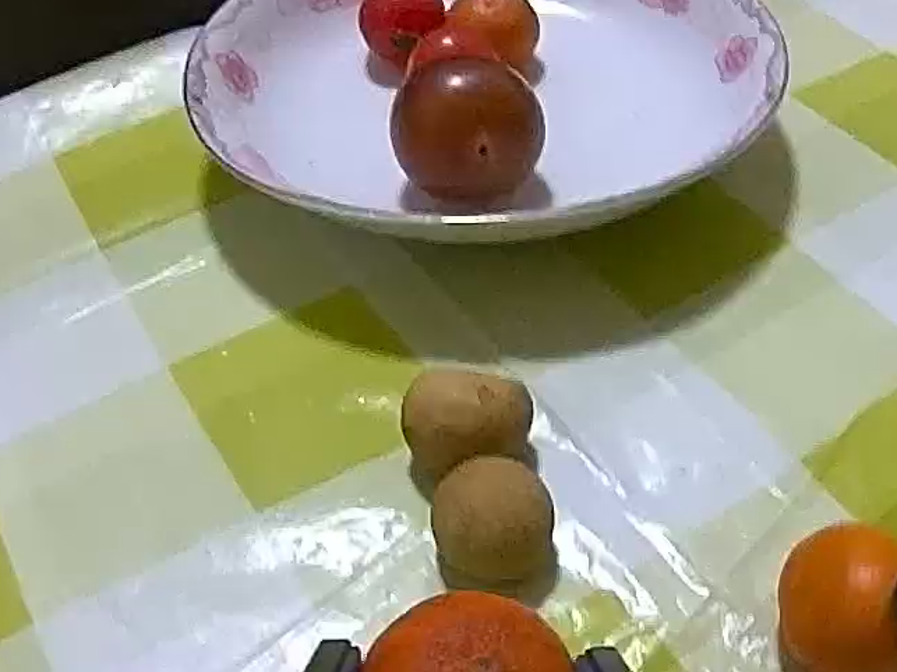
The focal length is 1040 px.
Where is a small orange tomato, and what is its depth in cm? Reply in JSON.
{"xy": [847, 632], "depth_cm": 18.1}
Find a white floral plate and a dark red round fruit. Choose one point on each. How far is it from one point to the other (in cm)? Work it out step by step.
White floral plate: pixel (661, 73), depth ≈ 32.5 cm
Dark red round fruit: pixel (468, 116), depth ≈ 26.5 cm
Offset in the image plane ≈ 7.4 cm
Depth offset = 32.5 − 26.5 = 6.0 cm
Straight-line distance = √(offset in the image plane² + depth offset²) = √(7.4² + 6.0²) = 9.5 cm
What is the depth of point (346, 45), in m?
0.34
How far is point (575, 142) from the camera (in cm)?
30.7
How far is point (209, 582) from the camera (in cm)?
21.8
